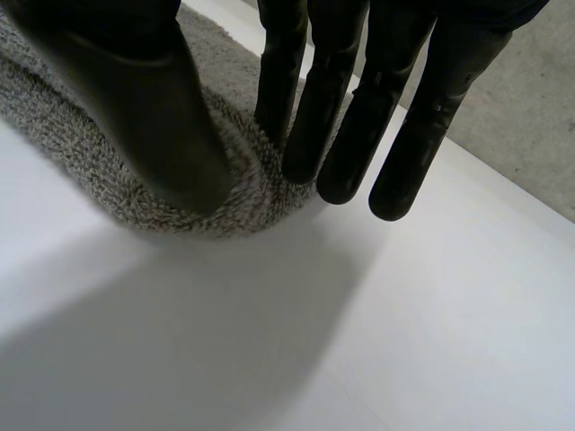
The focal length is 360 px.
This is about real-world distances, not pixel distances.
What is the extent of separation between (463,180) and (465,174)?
0.066ft

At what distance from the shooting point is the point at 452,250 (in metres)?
0.353

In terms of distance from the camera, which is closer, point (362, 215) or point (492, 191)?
point (362, 215)

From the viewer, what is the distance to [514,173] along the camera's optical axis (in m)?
0.545

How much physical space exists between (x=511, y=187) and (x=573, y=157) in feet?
0.299

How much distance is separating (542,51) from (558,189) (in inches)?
7.87

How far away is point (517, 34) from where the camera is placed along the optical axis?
0.490 m

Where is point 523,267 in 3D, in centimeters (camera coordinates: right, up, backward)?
(26.4, -6.0, -38.7)

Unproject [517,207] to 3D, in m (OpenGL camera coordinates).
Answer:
(0.320, 0.006, -0.481)

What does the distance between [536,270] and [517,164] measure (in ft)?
0.706

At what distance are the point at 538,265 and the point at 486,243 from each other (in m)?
0.076

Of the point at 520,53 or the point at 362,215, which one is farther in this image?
the point at 520,53

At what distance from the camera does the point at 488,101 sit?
53.1 cm

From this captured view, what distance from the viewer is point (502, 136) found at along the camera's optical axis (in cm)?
53.7

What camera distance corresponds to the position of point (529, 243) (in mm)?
426

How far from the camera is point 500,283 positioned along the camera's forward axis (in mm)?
350

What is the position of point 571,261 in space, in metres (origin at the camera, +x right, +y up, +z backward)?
(0.359, -0.061, -0.437)

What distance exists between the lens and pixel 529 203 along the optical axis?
0.506 metres

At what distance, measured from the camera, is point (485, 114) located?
1.766ft

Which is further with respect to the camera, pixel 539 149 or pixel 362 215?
pixel 539 149

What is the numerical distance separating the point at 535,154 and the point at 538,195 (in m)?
0.064
